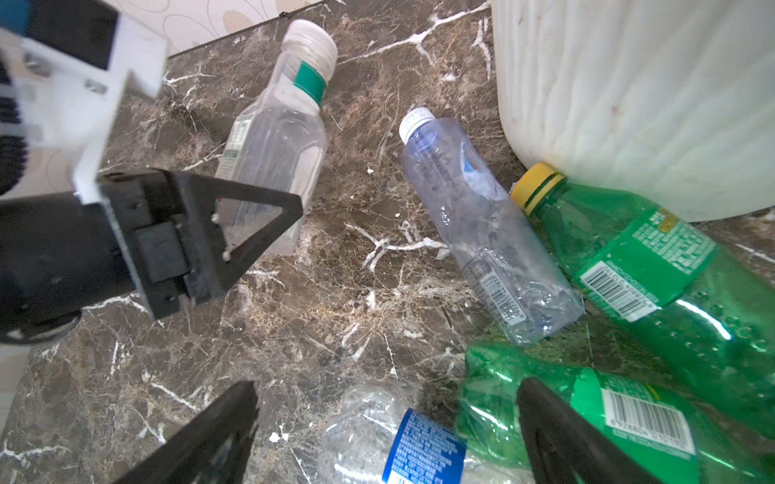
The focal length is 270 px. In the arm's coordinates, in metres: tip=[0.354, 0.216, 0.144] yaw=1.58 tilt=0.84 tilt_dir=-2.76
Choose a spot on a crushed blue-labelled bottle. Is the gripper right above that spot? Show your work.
Crushed blue-labelled bottle: pixel (419, 448)
Where the gripper would land: (447, 357)
Gap right in the picture ≈ -0.011 m
Gap up in the picture ≈ -0.043 m
Picture right, in the arm's axes = (cos(yaw), sin(yaw)) = (cos(1.58), sin(1.58)) = (-0.009, 1.000)
Picture up, in the arm's axes = (-sin(yaw), cos(yaw)) = (-1.000, -0.009)
Move = gap right * picture right + gap up * picture up = -0.011 * (-0.009, 1.000) + (-0.043) * (-1.000, -0.009) = (0.043, -0.011) m
Target = tip + move = (0.354, 0.216) + (0.043, -0.011) = (0.397, 0.205) m
Length of the move = sqrt(0.043^2 + (-0.011)^2) = 0.044 m
Lined up (within 0.02 m)? 0.044 >= 0.02, so no
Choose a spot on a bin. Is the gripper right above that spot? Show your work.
Bin: pixel (629, 84)
Where the gripper would land: (447, 357)
Gap right in the picture ≈ 0.094 m
Gap up in the picture ≈ 0.101 m
Picture right, in the arm's axes = (cos(yaw), sin(yaw)) = (cos(1.58), sin(1.58)) = (-0.009, 1.000)
Picture up, in the arm's axes = (-sin(yaw), cos(yaw)) = (-1.000, -0.009)
Move = gap right * picture right + gap up * picture up = 0.094 * (-0.009, 1.000) + 0.101 * (-1.000, -0.009) = (-0.102, 0.093) m
Target = tip + move = (0.354, 0.216) + (-0.102, 0.093) = (0.252, 0.309) m
Length of the move = sqrt((-0.102)^2 + 0.093^2) = 0.138 m
Lined up (within 0.02 m)? 0.138 >= 0.02, so no
